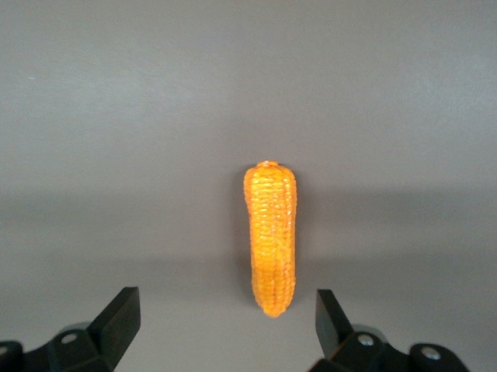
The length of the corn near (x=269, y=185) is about 5.2in.
